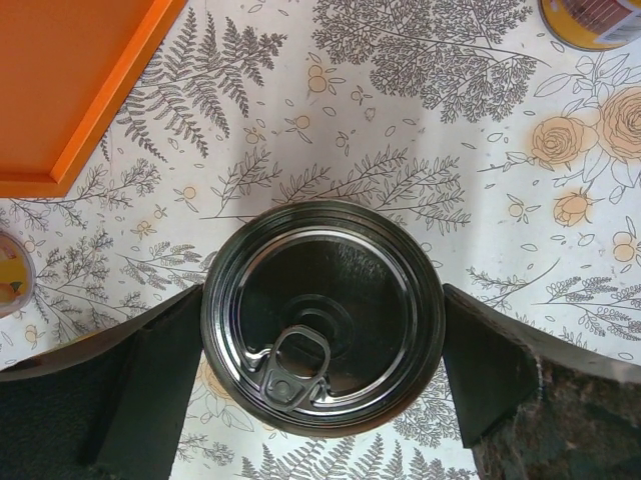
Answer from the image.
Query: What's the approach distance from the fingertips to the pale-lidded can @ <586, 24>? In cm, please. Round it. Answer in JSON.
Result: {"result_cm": 12}
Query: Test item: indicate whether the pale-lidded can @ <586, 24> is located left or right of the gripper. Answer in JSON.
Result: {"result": "right"}
